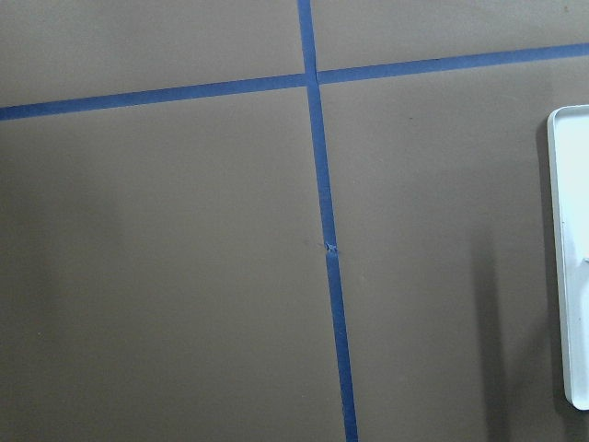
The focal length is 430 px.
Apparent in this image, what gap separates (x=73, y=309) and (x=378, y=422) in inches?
10.24

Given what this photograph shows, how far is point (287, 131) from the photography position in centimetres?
33.4

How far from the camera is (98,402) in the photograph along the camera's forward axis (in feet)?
1.12

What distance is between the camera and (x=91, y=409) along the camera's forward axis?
0.34m

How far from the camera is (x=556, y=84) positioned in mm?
336

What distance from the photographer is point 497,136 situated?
1.106 feet

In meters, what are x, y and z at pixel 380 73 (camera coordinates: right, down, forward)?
(0.067, -0.117, 0.333)

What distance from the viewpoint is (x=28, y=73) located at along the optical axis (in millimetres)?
328

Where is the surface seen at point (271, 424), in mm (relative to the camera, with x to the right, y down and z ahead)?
(-19, 162, 345)

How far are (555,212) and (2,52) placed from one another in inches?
17.70

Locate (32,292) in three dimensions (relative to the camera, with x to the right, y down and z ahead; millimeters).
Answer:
(-207, 54, 336)

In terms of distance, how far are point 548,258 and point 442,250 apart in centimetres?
8.6

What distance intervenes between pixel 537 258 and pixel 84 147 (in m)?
0.37

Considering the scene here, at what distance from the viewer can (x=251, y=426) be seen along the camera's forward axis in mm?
345

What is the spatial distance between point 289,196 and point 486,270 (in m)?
0.17

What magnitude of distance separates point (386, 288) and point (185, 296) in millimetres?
159

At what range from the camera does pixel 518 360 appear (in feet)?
1.14

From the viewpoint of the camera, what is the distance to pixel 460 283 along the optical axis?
13.48 inches
